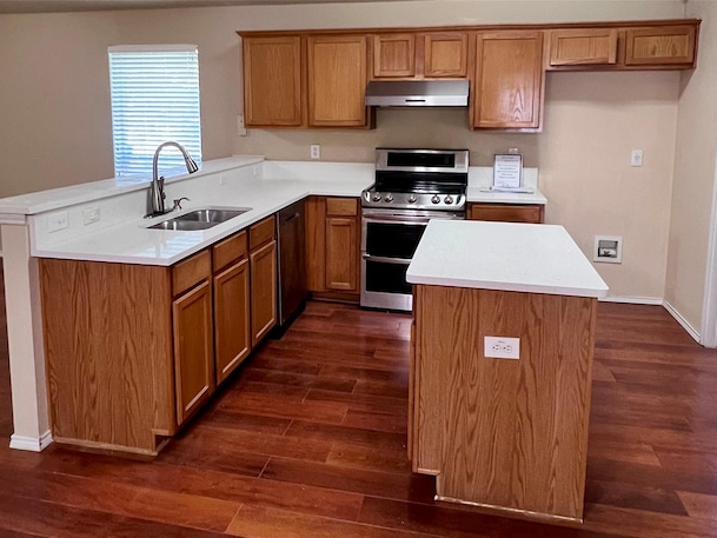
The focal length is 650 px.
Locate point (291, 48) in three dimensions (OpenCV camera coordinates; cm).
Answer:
(-50, -163, 484)

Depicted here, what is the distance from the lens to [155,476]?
2.56 metres

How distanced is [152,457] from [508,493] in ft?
4.70

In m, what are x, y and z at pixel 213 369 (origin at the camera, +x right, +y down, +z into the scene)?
(-0.69, 0.47, 3.09)

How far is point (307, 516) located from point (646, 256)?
11.9 feet

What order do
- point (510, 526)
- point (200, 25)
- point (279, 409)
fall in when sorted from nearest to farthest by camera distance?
1. point (510, 526)
2. point (279, 409)
3. point (200, 25)

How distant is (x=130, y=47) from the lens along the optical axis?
5.37 m

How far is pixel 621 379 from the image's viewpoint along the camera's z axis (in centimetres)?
350

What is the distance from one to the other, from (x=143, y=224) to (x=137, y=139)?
8.70 ft

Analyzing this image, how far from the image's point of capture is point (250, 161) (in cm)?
501

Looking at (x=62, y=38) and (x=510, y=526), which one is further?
(x=62, y=38)

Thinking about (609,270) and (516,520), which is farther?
(609,270)

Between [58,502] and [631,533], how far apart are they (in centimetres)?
203

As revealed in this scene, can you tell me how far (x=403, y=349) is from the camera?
395cm

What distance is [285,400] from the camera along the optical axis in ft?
10.6

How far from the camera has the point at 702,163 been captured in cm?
414

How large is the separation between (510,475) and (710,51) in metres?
3.16

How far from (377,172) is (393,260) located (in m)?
0.85

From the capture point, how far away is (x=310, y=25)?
501 cm

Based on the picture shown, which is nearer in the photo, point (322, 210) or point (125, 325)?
point (125, 325)

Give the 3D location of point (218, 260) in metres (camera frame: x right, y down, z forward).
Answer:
(-0.66, -0.04, 3.07)

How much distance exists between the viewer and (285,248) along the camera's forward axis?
4219 mm

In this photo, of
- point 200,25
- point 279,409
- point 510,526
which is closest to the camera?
point 510,526
